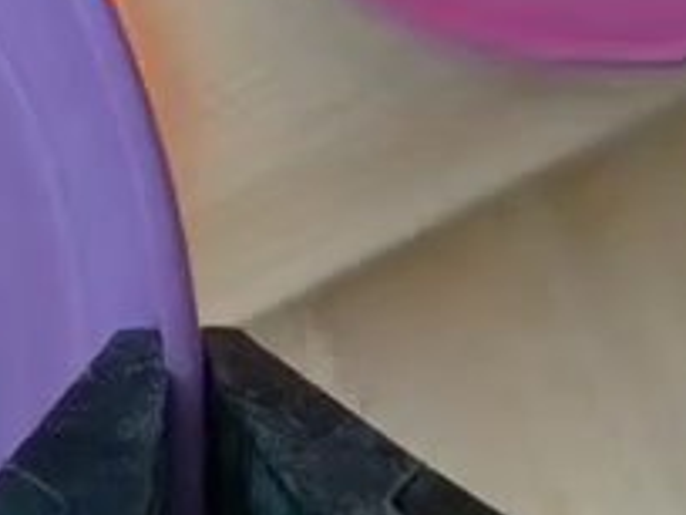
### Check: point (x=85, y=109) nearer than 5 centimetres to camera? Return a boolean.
false

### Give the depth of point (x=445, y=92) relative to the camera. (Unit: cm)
26.3 centimetres

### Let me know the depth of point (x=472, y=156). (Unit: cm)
26.1 centimetres

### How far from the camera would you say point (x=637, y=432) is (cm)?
28.9 centimetres

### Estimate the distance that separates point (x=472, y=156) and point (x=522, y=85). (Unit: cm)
1.9 centimetres

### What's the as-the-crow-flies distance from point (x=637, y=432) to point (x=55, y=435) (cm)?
23.2 centimetres

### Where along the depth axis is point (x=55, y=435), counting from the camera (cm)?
7.7 centimetres

